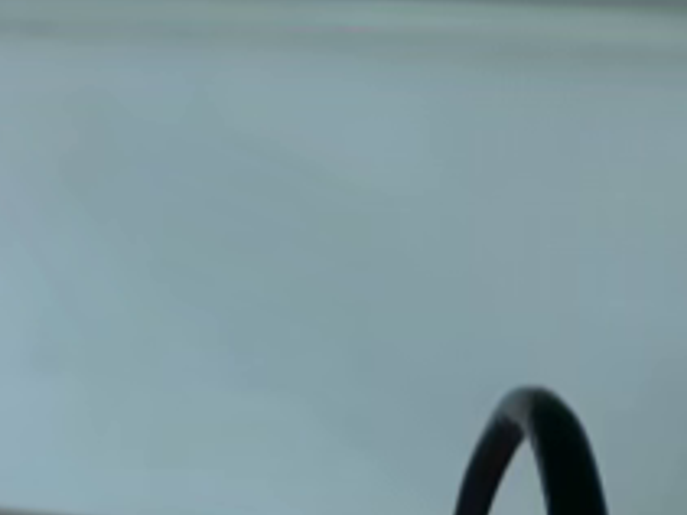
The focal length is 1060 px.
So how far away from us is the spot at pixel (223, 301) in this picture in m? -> 0.614
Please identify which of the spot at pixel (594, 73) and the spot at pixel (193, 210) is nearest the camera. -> spot at pixel (594, 73)
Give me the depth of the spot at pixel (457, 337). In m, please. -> 0.578
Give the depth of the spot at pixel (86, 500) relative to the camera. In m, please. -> 0.752
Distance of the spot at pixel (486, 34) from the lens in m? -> 0.479
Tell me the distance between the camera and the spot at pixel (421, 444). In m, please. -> 0.631
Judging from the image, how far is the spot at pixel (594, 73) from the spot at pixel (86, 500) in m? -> 0.468
